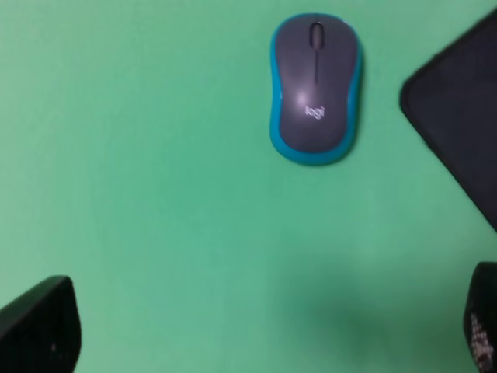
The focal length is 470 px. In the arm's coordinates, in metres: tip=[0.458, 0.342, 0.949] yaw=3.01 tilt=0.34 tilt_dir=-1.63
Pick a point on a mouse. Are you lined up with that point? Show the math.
Mouse: at (316, 48)
Spot straight below the gripper: (263, 211)
Error right in the image ≈ 0.033 m
Error up in the image ≈ 0.106 m
Image right, in the arm's axes = (cos(yaw), sin(yaw)) = (cos(3.01), sin(3.01)) = (-0.991, 0.131)
Image up, in the arm's axes = (-sin(yaw), cos(yaw)) = (-0.131, -0.991)
Move = error right × image right + error up × image up = 0.033 × (-0.991, 0.131) + 0.106 × (-0.131, -0.991) = (-0.047, -0.101) m
New position = tip + move = (0.458, 0.342) + (-0.047, -0.101) = (0.411, 0.241) m
Length of the move = √((-0.047)² + (-0.101)²) = 0.111 m
Lined up (within 0.02 m)? 0.111 ≥ 0.02, so no
